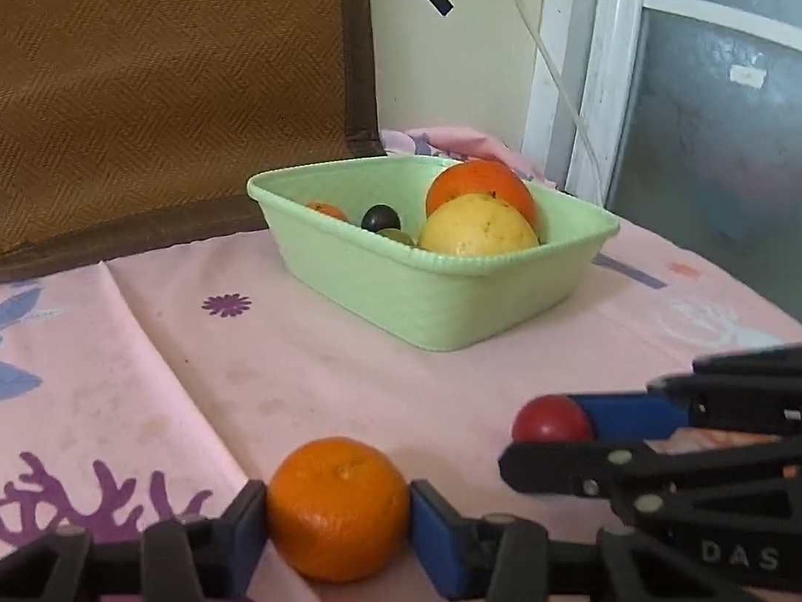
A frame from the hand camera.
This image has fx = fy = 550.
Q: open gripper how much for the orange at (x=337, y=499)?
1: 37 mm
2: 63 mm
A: 1
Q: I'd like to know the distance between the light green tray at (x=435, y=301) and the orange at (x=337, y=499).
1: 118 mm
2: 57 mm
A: 1
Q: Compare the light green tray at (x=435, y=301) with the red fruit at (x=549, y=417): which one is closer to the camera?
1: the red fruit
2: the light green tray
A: 1
